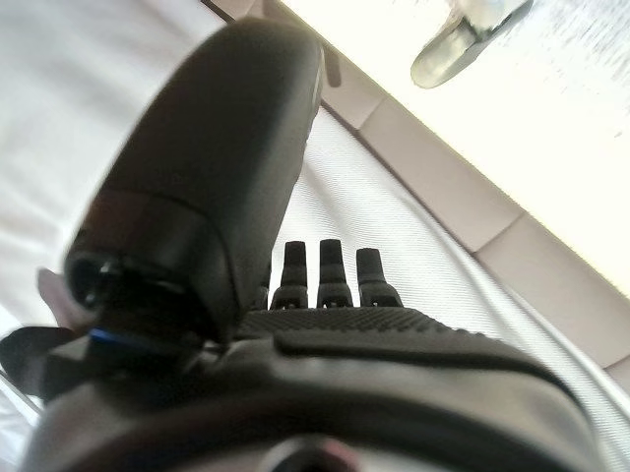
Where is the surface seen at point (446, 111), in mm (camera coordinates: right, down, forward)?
(277, -218, 532)

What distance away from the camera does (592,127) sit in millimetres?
464

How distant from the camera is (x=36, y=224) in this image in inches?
15.73

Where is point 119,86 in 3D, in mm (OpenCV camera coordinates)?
(-218, -189, 381)

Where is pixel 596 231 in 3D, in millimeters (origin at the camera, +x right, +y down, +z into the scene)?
(528, -4, 510)

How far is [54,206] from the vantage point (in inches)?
15.19

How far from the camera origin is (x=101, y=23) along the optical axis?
395 mm

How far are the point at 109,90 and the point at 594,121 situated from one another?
2.330ft

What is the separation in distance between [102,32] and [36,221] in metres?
0.265

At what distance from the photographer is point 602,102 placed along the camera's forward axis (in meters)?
0.450

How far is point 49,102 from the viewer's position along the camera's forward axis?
373mm

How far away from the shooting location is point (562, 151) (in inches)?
19.30

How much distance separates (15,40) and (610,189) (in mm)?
903

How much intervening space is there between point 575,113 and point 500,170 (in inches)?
5.03

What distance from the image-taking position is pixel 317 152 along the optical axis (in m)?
0.409

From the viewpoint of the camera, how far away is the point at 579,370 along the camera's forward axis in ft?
1.523

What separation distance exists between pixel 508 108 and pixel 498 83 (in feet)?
0.148

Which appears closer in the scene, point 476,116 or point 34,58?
point 34,58

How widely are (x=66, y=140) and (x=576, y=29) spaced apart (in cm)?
73.3
